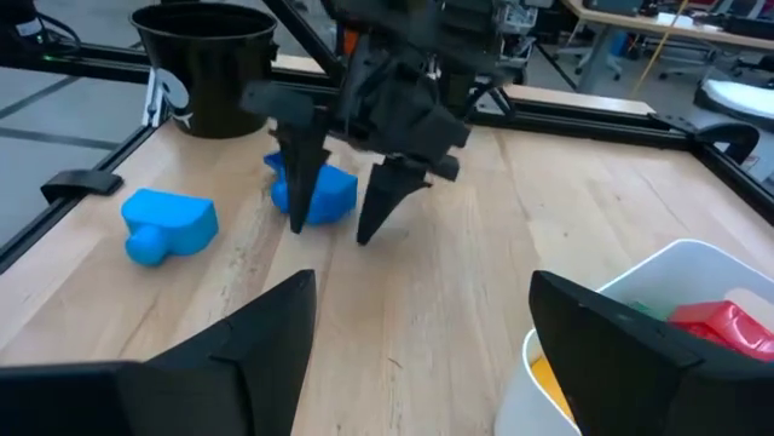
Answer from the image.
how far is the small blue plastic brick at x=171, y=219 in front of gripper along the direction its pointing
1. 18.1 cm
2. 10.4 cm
1
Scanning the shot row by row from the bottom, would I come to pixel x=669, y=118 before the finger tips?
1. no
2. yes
1
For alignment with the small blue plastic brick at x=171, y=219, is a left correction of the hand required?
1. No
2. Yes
2
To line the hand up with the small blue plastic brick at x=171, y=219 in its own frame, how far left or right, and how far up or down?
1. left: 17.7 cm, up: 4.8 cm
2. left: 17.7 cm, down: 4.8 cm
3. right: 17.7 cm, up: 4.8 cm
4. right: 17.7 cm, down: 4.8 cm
2
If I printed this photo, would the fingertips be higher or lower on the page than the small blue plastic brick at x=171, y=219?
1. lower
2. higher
1
